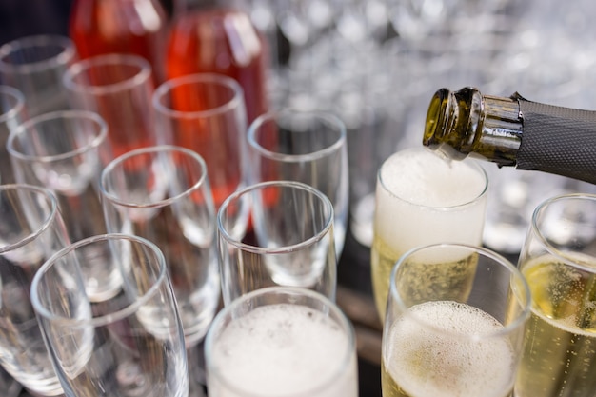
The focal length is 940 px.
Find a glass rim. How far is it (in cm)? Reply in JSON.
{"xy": [485, 252], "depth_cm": 39.0}
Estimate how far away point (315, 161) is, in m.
0.47
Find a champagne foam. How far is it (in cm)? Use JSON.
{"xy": [282, 349], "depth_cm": 36.3}
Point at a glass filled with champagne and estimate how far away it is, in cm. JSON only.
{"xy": [424, 210], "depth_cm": 42.0}
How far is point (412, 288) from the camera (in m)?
0.40
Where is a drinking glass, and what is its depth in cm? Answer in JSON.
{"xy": [170, 222], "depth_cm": 43.8}
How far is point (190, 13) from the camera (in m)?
0.59
